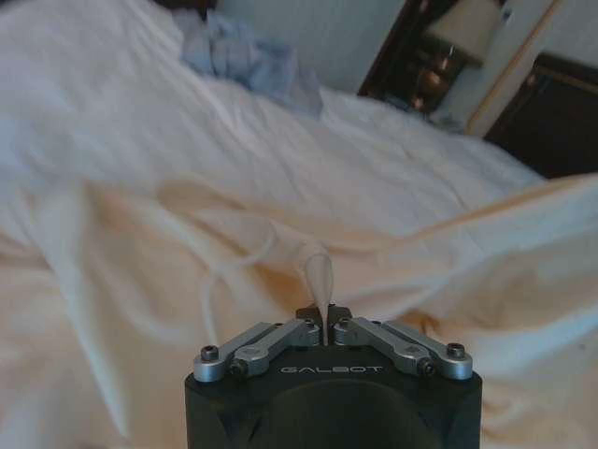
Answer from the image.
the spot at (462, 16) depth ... 216.6 cm.
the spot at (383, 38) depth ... 345.4 cm.
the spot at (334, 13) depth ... 322.8 cm.
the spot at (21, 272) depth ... 21.5 cm.
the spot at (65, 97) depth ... 46.0 cm.
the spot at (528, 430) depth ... 29.3 cm.
